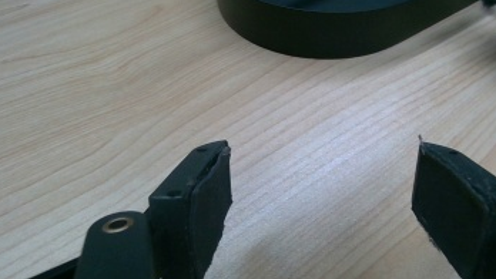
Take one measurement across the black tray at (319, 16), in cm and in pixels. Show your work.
Actual size ≈ 14.5 cm
Opposite edges: (223, 16), (446, 16)
Size in the image = 446 - 223 = 223 px
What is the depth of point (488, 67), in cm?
17.9
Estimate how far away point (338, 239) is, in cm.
12.4
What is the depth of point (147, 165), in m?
0.143
